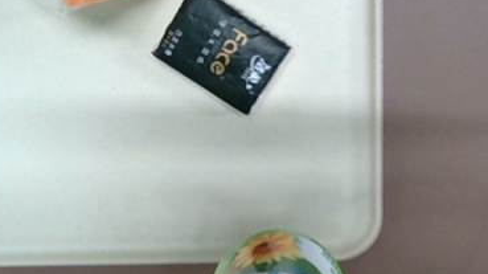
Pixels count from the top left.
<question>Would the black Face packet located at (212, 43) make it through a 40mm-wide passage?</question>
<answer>No.</answer>
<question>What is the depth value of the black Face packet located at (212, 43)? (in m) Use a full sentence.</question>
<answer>Looking through the camera, the black Face packet located at (212, 43) is about 0.319m away.</answer>
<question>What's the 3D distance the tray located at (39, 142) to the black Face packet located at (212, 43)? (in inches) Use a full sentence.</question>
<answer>The 3D distance between the tray located at (39, 142) and the black Face packet located at (212, 43) comes to 6.3in.</answer>
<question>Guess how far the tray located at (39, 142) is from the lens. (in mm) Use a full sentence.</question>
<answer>Along the camera's viewing axis, the tray located at (39, 142) is 373mm out.</answer>
